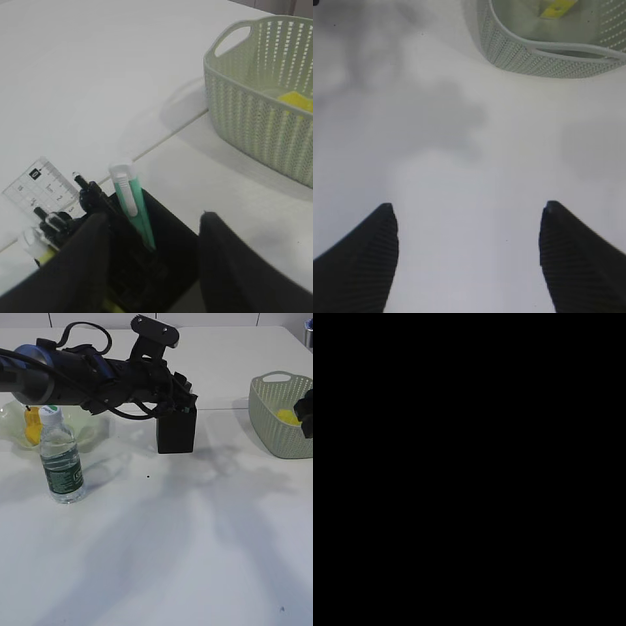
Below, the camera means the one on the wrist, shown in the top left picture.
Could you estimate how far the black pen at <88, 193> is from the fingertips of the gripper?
around 3.2 inches
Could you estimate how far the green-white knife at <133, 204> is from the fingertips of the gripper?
around 3.2 inches
